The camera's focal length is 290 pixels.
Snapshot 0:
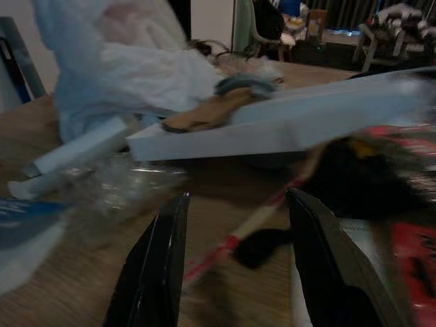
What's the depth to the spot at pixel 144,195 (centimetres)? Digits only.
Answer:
19.6
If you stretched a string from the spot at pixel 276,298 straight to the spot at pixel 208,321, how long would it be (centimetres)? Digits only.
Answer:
3.4
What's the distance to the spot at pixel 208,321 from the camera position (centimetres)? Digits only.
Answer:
12.7
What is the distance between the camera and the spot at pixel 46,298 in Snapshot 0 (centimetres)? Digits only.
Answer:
14.2
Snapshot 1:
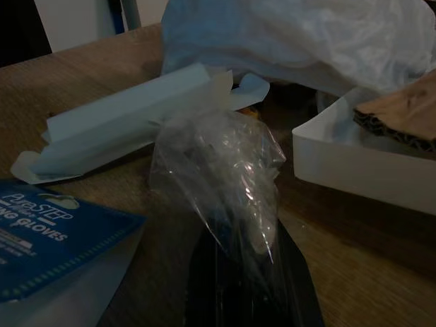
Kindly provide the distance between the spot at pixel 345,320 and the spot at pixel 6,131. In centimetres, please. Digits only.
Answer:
23.7
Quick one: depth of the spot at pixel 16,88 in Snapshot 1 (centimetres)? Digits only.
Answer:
20.5
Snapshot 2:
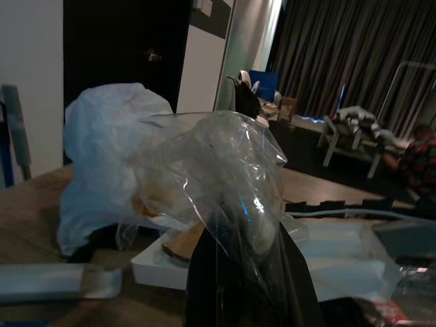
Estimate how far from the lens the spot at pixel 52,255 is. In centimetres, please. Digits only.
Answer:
28.7
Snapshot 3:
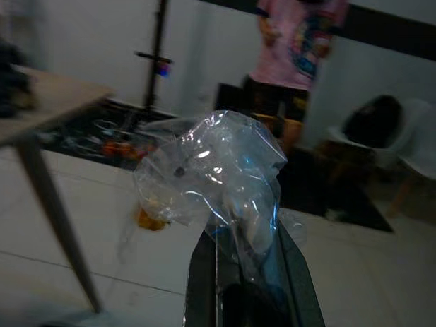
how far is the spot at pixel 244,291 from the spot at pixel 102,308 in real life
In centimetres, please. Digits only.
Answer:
102.1
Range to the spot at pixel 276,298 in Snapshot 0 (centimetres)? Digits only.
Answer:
13.9
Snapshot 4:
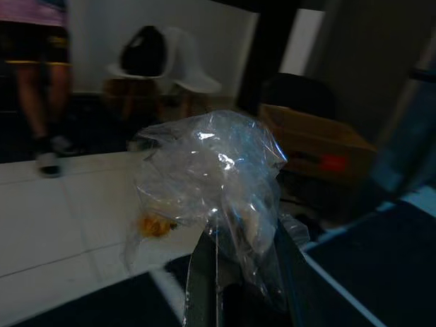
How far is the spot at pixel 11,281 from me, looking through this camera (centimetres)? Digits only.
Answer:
96.0
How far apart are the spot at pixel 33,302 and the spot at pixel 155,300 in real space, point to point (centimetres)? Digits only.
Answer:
38.6
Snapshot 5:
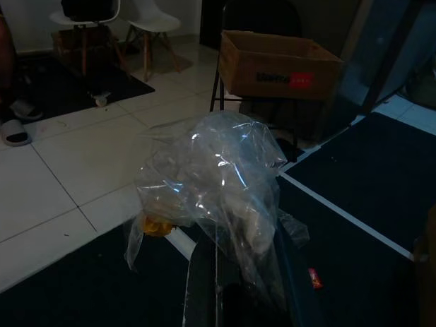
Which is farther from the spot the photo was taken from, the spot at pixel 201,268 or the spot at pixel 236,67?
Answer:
spot at pixel 236,67
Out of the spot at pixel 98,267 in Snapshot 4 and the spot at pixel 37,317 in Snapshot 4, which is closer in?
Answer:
spot at pixel 37,317 in Snapshot 4
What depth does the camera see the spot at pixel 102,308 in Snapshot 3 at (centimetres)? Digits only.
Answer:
91.8
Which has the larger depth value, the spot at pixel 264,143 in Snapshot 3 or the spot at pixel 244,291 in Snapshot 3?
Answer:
spot at pixel 264,143 in Snapshot 3
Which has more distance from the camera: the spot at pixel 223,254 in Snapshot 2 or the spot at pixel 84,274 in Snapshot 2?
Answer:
spot at pixel 84,274 in Snapshot 2
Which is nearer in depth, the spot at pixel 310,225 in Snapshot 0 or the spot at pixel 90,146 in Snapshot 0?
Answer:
spot at pixel 310,225 in Snapshot 0
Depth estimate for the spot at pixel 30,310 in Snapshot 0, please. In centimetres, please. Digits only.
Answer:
13.7
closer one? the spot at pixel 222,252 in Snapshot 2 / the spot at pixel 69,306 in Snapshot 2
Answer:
spot at pixel 222,252 in Snapshot 2
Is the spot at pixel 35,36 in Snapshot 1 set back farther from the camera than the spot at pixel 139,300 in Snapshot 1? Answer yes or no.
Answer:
Yes.
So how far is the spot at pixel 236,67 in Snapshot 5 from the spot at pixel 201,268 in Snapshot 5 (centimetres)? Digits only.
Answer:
107.7
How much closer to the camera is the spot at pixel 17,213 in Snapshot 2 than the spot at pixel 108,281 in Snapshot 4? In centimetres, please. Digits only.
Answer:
69.8
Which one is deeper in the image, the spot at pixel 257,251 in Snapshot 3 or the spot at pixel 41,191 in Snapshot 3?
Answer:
spot at pixel 41,191 in Snapshot 3
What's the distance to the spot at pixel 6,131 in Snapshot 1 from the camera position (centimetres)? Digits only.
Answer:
20.7
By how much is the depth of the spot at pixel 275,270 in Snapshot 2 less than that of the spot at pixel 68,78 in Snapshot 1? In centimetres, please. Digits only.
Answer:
16.5
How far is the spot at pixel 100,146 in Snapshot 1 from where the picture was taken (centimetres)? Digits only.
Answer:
13.0
